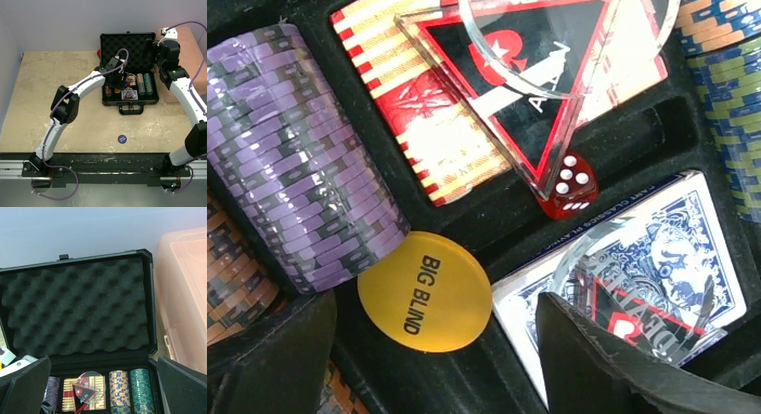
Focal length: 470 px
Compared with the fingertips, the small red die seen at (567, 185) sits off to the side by 44 millimeters right.
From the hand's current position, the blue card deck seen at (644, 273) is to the right.
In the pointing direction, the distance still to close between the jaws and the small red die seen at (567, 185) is 33 millimeters.
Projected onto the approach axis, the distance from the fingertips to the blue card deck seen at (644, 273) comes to 18 millimeters.
